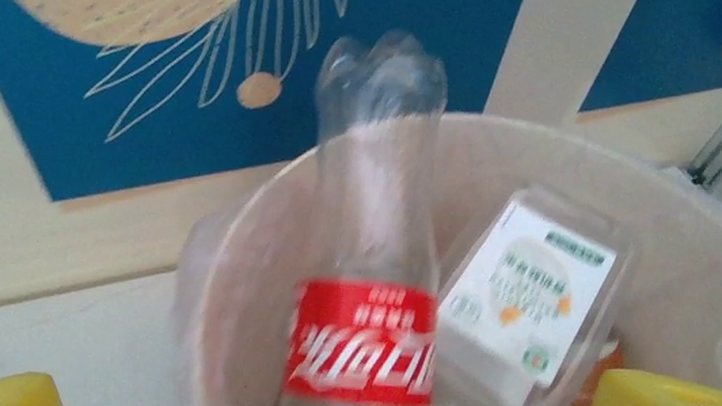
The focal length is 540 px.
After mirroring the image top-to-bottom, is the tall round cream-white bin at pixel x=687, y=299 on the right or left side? Right.
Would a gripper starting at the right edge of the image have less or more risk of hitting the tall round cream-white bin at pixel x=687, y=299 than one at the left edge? More.
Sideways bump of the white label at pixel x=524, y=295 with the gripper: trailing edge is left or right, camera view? Left.
